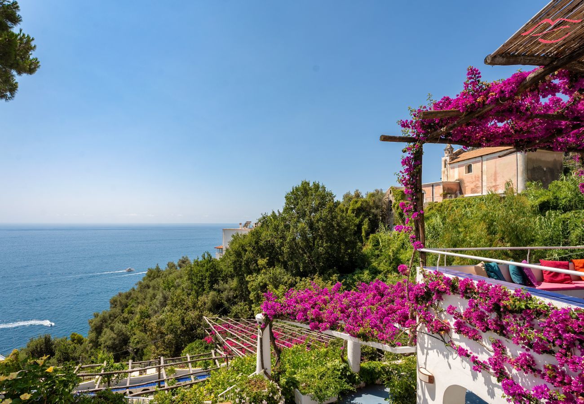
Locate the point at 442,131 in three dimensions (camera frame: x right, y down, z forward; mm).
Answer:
(2145, -1004, 3969)

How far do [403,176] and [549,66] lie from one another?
200cm

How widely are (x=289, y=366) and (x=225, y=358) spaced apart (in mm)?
2849

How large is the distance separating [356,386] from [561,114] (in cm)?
680

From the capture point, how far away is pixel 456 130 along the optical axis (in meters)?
4.10

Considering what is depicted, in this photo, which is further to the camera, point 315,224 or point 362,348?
point 315,224

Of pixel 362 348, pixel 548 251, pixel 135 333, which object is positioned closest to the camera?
pixel 362 348

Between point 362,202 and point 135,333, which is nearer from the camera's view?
point 135,333

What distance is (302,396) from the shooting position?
5891 mm

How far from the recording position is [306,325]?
547cm

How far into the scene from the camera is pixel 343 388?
6301mm

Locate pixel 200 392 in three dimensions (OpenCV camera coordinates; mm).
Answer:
(-1925, 3986, 5824)

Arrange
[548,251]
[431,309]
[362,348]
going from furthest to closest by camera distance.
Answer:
1. [548,251]
2. [362,348]
3. [431,309]

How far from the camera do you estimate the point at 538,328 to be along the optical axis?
2.61m

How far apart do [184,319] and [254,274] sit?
4.99 m

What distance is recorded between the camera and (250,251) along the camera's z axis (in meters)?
18.3

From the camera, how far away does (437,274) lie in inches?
147

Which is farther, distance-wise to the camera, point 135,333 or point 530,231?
point 135,333

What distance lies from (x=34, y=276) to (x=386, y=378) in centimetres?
8127

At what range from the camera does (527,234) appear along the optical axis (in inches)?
397

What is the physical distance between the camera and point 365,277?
52.0 feet

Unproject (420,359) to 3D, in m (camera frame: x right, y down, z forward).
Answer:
(1.88, 2.30, 4.07)

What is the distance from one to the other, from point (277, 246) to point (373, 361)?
34.5 ft
